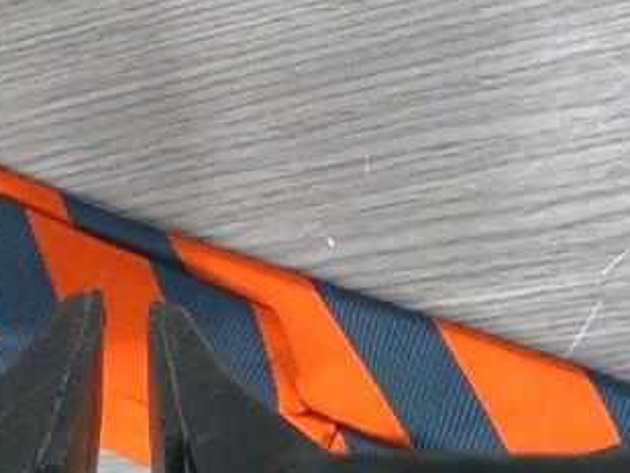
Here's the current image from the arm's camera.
The distance from the camera to the point at (x=353, y=225) comes out to 20.9 cm.
The distance from the camera to the point at (x=68, y=282) comes out to 20.4 cm.
The distance from the camera to the point at (x=66, y=404) comes out to 9.5 cm.
The distance from the camera to the point at (x=15, y=288) comes out to 20.3 cm.
The distance from the camera to the point at (x=82, y=109) comes out to 20.1 cm.
The distance from the camera to the point at (x=378, y=404) comes out to 21.5 cm.
